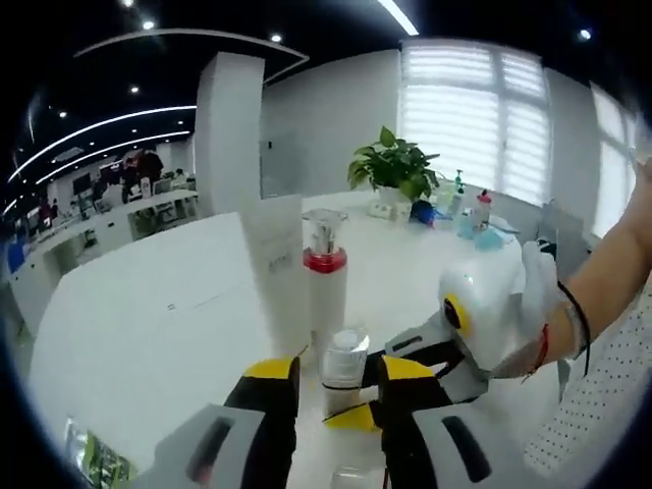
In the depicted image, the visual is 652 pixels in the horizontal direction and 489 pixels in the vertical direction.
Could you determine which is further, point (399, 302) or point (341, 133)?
point (341, 133)

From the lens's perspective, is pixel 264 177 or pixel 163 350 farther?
pixel 264 177

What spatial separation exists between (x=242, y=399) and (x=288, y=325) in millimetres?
124

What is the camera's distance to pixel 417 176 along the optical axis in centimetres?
75.4

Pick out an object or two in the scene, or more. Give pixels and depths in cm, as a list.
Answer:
- bench (153, 306): 27.7 cm

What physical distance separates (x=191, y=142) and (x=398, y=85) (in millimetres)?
4808

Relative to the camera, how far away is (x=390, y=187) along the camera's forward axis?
2.649 feet

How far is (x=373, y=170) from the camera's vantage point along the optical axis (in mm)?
842

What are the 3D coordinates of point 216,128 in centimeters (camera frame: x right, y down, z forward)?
(-134.6, -145.5, 183.9)

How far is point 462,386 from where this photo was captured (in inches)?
4.40

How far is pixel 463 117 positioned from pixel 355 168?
1632 millimetres

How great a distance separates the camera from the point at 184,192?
1.89 metres

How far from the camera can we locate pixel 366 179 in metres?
0.90

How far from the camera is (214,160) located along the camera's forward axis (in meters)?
1.99

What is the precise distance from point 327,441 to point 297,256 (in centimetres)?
17.3

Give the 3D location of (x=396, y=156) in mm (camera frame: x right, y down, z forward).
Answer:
(237, -393, 747)

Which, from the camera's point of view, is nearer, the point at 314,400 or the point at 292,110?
the point at 314,400

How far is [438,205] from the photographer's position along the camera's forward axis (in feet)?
2.89
